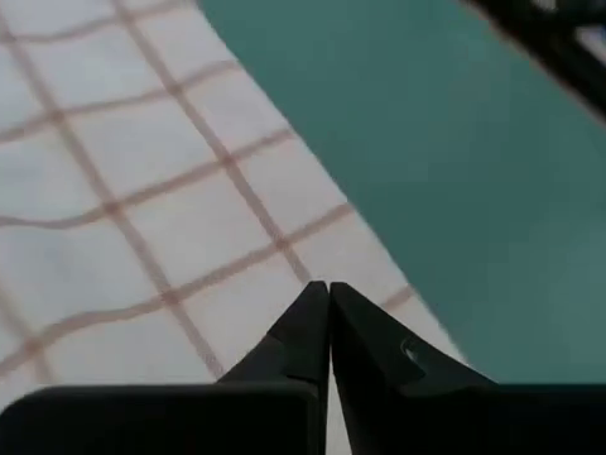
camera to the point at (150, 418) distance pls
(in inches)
1.4 in
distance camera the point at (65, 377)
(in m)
0.165 m
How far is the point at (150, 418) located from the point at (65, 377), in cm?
16.2 cm
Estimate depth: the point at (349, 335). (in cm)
8.1 cm
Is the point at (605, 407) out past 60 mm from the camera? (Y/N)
N
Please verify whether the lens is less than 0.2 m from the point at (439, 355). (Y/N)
Y
